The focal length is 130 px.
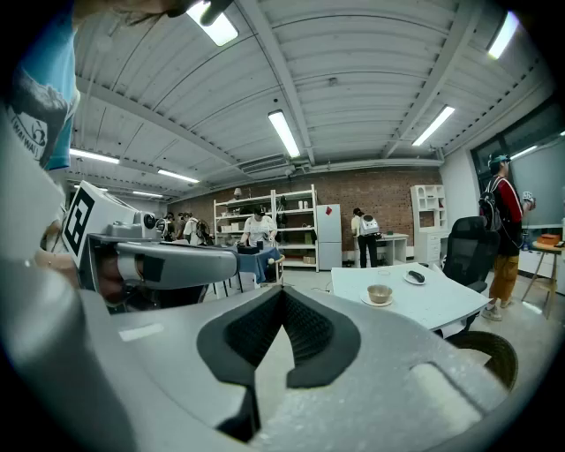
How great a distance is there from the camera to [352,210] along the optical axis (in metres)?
3.206

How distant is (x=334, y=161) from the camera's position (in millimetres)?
3456

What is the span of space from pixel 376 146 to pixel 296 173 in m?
2.180

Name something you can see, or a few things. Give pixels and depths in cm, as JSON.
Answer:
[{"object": "brick wall", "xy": [380, 190], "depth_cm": 296.2}]

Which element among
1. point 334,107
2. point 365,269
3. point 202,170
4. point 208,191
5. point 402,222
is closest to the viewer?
point 365,269

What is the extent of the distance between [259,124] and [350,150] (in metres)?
2.275

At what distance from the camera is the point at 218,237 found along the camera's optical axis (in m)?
3.835

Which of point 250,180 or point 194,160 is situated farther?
point 250,180

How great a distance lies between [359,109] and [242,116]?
1.898 meters

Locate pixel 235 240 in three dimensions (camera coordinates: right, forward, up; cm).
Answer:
(-129.0, 355.8, -55.1)

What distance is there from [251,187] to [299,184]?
158.3 cm

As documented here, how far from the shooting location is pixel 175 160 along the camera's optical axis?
106.52 inches

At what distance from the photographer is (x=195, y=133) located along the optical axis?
6.482 ft

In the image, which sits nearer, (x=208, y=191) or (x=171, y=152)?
(x=171, y=152)

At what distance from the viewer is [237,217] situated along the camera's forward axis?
150.38 inches

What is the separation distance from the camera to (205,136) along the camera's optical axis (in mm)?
2117

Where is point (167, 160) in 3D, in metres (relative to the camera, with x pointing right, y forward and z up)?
(-2.928, 2.615, 1.546)

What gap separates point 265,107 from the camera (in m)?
1.638
